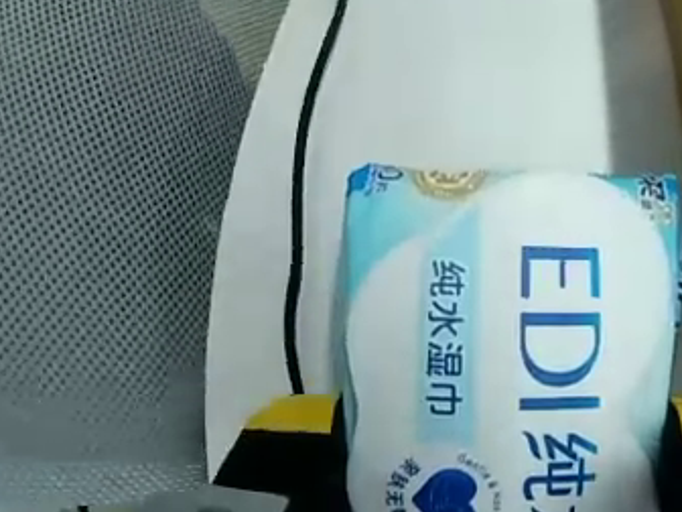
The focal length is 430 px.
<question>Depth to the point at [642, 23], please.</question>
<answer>Depth: 13.6 centimeters.</answer>
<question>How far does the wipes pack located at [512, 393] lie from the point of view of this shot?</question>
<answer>Depth: 7.9 centimeters.</answer>
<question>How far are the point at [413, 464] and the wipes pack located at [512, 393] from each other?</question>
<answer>About 2.7 centimeters, straight-line.</answer>
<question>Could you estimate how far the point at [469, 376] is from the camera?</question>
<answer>About 8.3 centimeters from the camera.</answer>
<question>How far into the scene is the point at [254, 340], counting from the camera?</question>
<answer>I'd estimate 16.7 centimeters.</answer>
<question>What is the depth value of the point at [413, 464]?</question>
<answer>Somewhere near 8.4 centimeters.</answer>
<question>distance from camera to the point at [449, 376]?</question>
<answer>Around 8.4 centimeters.</answer>
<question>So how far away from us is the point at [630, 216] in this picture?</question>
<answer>Its depth is about 7.8 centimeters.</answer>
